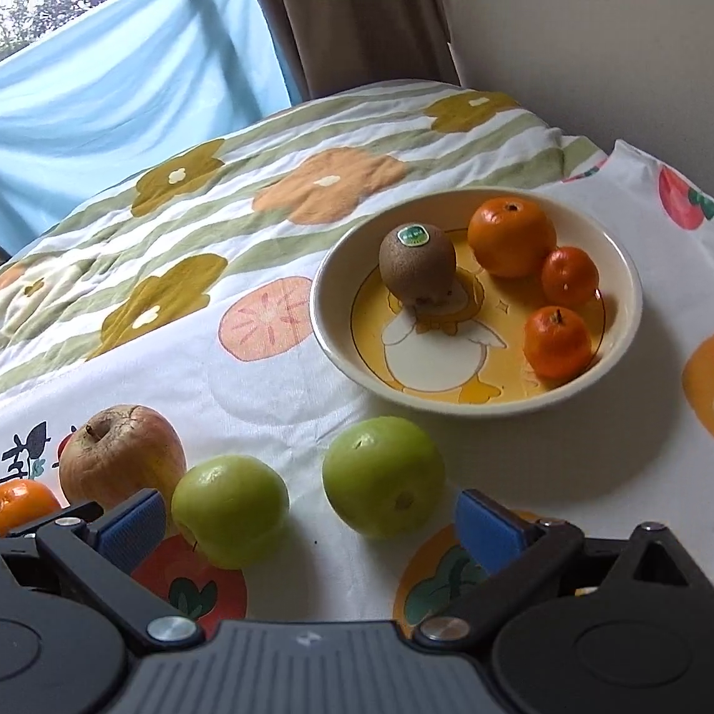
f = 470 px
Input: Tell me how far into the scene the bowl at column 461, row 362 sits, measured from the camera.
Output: 9.8 inches
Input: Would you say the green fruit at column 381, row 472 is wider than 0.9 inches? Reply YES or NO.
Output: YES
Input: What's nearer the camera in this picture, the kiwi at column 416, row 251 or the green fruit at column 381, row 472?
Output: the green fruit
